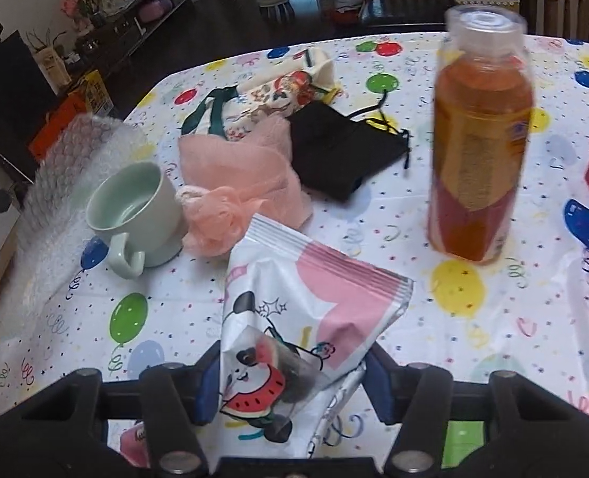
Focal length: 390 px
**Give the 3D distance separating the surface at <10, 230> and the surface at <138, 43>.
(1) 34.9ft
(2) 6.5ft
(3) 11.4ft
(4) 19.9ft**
2

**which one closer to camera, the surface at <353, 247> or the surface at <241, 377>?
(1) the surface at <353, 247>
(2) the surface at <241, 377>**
2

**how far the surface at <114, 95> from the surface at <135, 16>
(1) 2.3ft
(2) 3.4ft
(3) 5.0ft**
2

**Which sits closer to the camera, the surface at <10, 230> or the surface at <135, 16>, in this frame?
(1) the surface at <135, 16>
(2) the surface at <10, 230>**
2

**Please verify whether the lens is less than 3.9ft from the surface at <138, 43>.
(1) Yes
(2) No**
2

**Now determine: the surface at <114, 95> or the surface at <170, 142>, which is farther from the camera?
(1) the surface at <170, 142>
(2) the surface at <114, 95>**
2

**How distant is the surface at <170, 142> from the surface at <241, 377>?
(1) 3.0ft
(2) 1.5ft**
2

